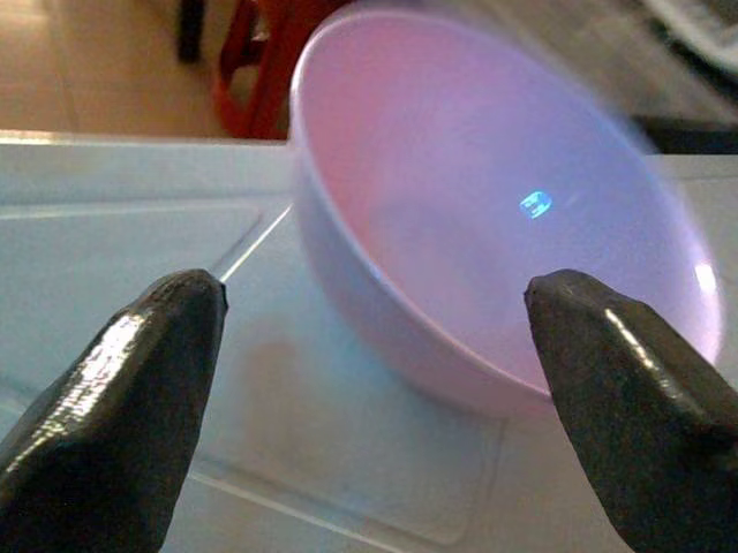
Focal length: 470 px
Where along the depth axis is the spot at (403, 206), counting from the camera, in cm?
About 16.9 cm.
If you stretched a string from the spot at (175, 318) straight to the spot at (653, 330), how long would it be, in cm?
About 7.4 cm.
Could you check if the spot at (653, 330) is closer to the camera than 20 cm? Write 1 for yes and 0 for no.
1
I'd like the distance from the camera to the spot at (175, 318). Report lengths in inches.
About 2.9 in.
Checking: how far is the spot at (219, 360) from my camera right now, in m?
About 0.116 m.
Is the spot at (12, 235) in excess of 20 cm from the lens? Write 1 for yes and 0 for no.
0
